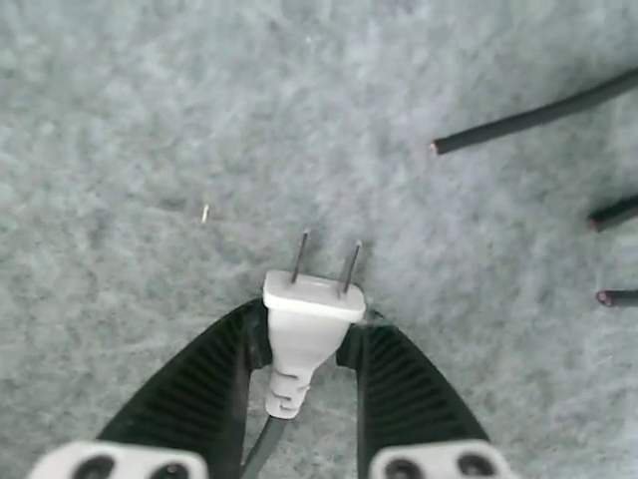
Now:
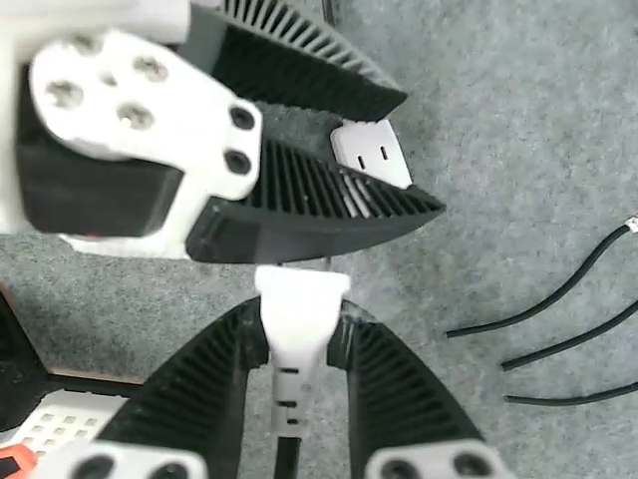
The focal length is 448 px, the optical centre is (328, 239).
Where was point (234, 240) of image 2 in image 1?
moved
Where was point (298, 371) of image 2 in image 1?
moved
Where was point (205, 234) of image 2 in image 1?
moved
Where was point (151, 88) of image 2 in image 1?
out of view
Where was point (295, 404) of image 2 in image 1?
moved
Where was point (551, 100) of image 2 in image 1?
out of view
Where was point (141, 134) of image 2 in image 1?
out of view
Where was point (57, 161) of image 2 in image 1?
moved
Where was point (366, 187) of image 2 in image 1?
moved
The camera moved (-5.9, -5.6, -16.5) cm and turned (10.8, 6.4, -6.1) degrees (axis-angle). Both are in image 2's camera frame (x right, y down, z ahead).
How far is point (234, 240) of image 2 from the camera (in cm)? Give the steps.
In image 1: it moved, so can't triangulate
Depth ≈ 9.9 cm
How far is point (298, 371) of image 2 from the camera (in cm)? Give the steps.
In image 1: it moved, so can't triangulate
Depth ≈ 11.7 cm
